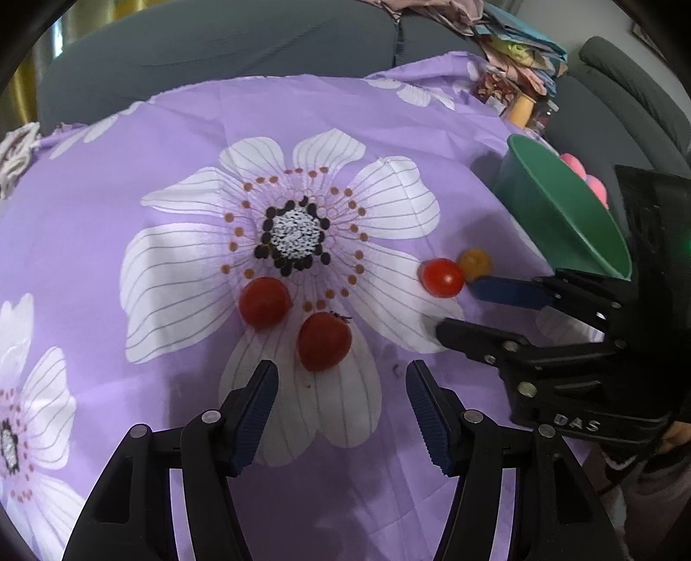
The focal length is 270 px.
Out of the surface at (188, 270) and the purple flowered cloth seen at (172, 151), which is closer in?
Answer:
The surface at (188, 270).
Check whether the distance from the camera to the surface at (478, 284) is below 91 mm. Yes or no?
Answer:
No.
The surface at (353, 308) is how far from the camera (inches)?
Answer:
6.3 in.
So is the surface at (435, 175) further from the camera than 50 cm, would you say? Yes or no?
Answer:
No.
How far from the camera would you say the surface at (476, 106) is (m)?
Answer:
0.399 m.
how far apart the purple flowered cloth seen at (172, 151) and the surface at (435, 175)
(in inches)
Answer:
9.6 in.
